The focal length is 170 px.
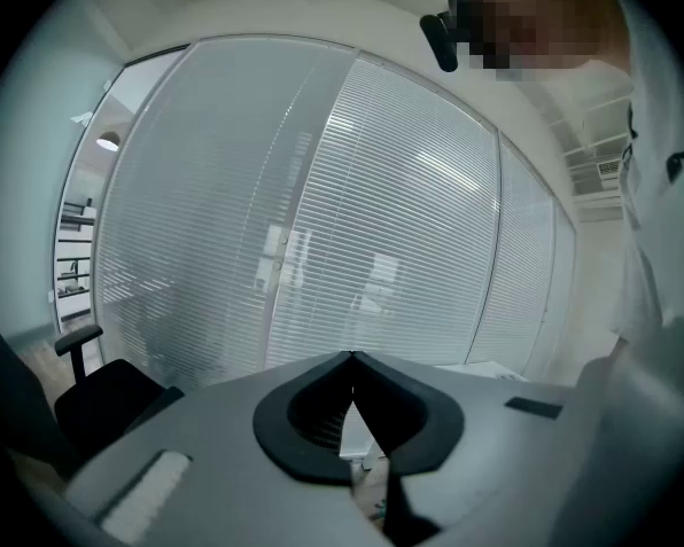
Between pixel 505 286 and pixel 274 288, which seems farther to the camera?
pixel 505 286

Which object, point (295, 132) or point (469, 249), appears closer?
point (295, 132)

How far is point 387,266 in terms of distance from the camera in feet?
2.341

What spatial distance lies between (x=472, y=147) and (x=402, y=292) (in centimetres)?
99.3

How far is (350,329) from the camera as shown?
0.712m

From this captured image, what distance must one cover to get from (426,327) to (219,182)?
1118 millimetres

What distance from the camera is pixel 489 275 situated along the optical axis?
0.818m

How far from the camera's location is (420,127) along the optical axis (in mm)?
679

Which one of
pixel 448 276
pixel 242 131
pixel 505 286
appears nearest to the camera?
pixel 242 131

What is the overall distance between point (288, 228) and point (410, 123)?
809 mm

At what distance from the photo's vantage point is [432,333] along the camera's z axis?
2.570 feet

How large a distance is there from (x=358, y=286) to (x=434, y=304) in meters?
0.398

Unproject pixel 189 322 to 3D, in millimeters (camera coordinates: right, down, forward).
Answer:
(-642, 212, 588)

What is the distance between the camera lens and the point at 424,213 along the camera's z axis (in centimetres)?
72.0

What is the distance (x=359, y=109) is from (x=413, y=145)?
313mm

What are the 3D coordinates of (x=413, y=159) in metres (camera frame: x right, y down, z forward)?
(0.338, -0.540, 0.690)

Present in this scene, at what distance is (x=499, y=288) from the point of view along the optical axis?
0.842m

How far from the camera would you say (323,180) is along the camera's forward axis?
0.638 m

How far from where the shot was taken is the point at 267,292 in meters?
0.642

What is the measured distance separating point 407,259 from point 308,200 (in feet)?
1.601

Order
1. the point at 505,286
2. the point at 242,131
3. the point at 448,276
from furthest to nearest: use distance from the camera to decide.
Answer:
the point at 505,286 → the point at 448,276 → the point at 242,131

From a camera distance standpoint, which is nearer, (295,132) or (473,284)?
(295,132)

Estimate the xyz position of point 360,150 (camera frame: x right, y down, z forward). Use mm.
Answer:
(79, -533, 649)
